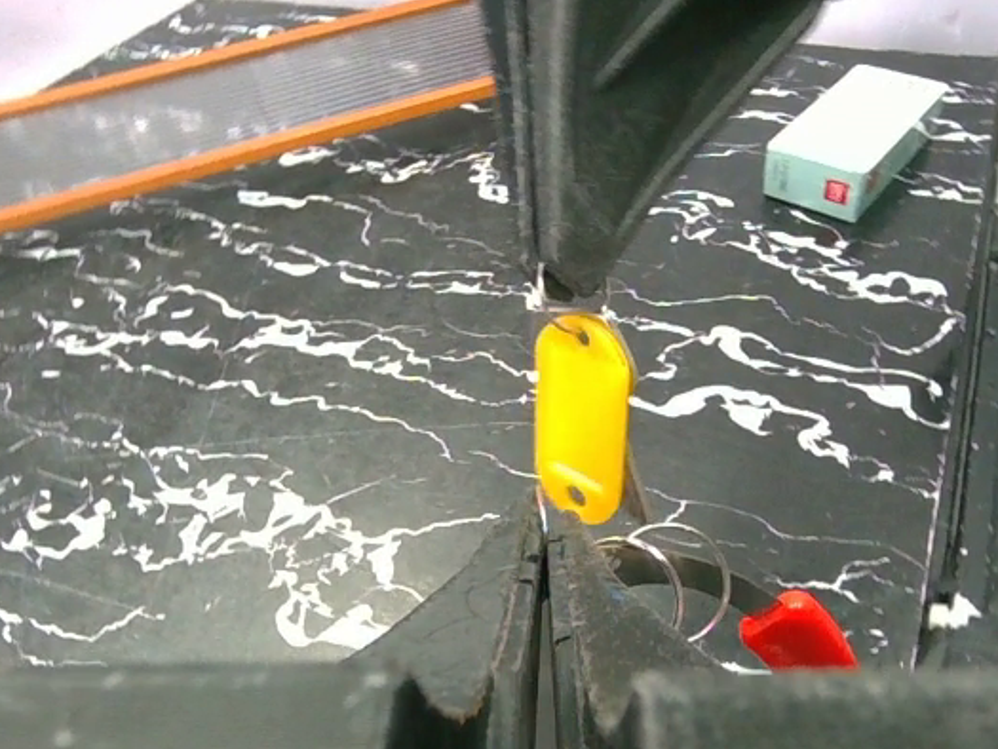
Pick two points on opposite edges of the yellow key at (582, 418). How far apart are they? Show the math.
True span ≈ 1.8 cm
Edges: (535, 418), (628, 418)
Span in the image = 628 - 535 = 93 px
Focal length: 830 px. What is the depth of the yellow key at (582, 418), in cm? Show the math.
Depth = focal length × true span / span in the image = 830 × 1.8 / 93 = 16.1 cm
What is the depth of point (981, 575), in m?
0.293
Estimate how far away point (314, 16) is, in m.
0.720
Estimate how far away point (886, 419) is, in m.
0.343
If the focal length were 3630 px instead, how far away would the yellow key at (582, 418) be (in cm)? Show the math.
Depth = focal length × true span / span in the image = 3630 × 1.8 / 93 = 70.3 cm
